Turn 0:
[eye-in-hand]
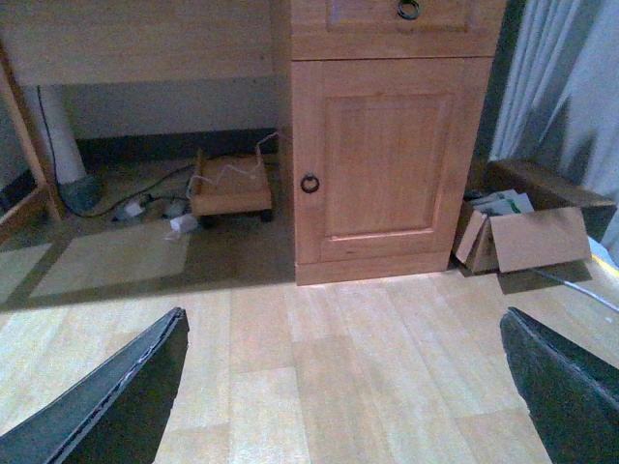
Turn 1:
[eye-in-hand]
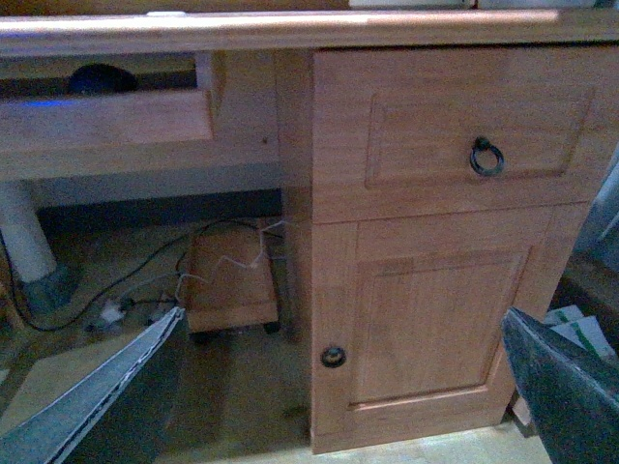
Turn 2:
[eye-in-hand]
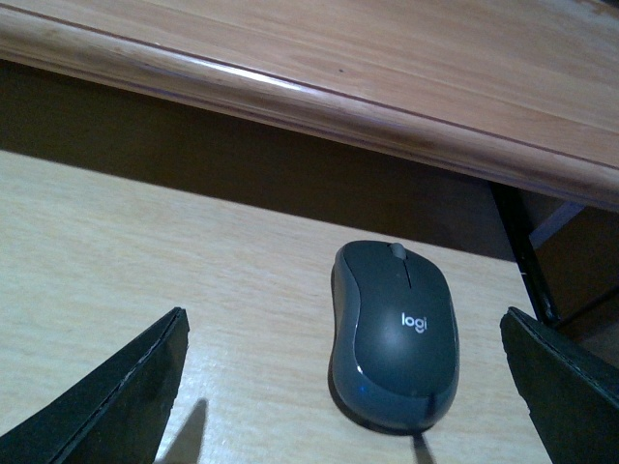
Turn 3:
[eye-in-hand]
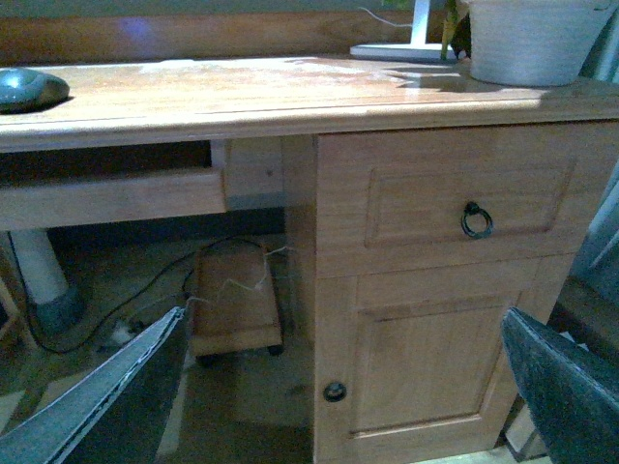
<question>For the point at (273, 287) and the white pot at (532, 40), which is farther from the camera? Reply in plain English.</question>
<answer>As for the point at (273, 287) and the white pot at (532, 40), the farther away is the point at (273, 287).</answer>
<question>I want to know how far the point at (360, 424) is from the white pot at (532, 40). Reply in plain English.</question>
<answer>The direct distance between the point at (360, 424) and the white pot at (532, 40) works out to 67.9 centimeters.</answer>
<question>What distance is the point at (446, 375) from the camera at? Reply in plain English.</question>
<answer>From where the picture was taken, the point at (446, 375) is about 69.9 centimeters away.</answer>
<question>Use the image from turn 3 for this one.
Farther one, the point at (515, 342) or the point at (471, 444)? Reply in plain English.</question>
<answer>For the point at (515, 342) versus the point at (471, 444), the deeper object is the point at (471, 444).</answer>
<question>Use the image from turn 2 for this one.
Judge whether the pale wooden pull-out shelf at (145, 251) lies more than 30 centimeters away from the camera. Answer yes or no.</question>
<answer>No</answer>
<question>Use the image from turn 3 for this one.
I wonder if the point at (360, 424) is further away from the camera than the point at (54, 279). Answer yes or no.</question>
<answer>No</answer>
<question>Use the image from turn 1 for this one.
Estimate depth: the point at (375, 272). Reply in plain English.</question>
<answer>The image puts the point at (375, 272) at a depth of 54.1 centimeters.</answer>
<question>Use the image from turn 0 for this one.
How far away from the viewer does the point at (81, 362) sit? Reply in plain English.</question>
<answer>The estimated depth of the point at (81, 362) from the camera is 79.5 centimeters.</answer>
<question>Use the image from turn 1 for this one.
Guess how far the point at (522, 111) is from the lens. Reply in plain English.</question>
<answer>From the lens, the point at (522, 111) is about 44.3 centimeters away.</answer>
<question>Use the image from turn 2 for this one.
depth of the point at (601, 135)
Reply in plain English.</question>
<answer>Looking through the camera, the point at (601, 135) is about 20.7 centimeters away.</answer>
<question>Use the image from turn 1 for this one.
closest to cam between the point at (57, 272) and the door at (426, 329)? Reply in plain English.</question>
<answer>Between the point at (57, 272) and the door at (426, 329), the one closer to the camera is the door at (426, 329).</answer>
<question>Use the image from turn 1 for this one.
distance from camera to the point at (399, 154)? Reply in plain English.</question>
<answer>The depth of the point at (399, 154) is 44.6 centimeters.</answer>
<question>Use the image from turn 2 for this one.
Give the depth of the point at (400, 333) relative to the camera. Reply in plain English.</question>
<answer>Seen from the camera, the point at (400, 333) lies at a depth of 15.4 centimeters.</answer>
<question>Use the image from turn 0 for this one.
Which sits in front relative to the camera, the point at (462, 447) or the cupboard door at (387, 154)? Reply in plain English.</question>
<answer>From the camera's viewpoint, the closer of the point at (462, 447) and the cupboard door at (387, 154) is the point at (462, 447).</answer>
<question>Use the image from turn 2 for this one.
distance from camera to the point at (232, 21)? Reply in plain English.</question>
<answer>The depth at the point at (232, 21) is 19.3 centimeters.</answer>
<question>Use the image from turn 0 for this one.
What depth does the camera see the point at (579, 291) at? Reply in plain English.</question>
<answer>The camera is separated from the point at (579, 291) by 95.6 centimeters.</answer>
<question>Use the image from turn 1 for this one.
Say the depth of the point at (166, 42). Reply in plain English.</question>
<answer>The z-distance from the camera to the point at (166, 42) is 33.4 centimeters.</answer>
